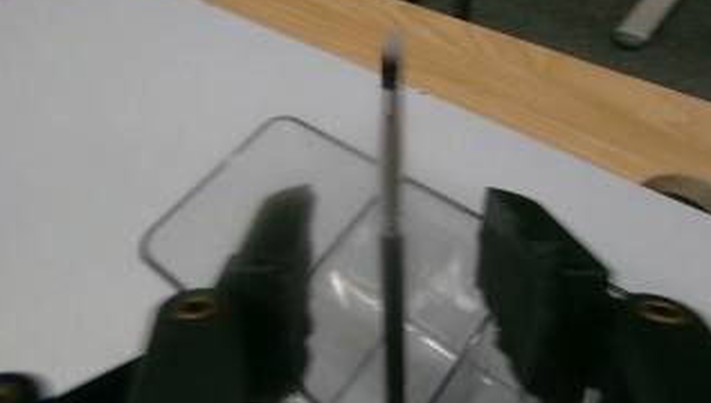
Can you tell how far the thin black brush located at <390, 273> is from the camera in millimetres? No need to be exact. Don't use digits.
one hundred forty-seven millimetres
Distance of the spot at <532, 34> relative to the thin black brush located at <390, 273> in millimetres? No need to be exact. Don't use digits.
one thousand three hundred twenty-eight millimetres
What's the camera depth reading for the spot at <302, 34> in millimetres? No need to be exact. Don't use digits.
three hundred eighty-one millimetres
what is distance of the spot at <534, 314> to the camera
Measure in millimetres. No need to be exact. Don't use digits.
seventy-seven millimetres
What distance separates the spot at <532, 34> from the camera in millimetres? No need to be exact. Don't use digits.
one thousand three hundred five millimetres
